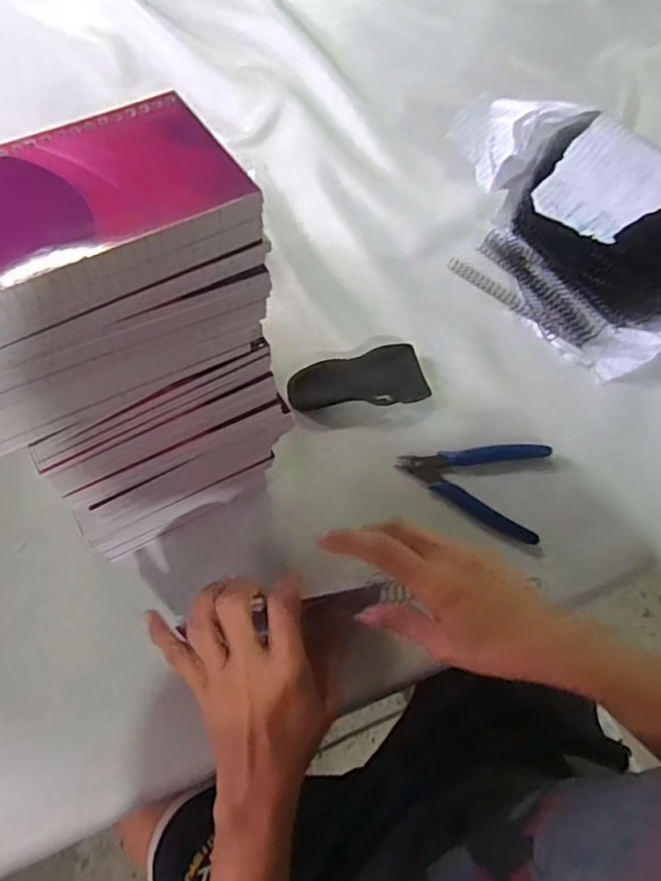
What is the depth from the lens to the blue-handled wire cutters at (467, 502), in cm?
47.9
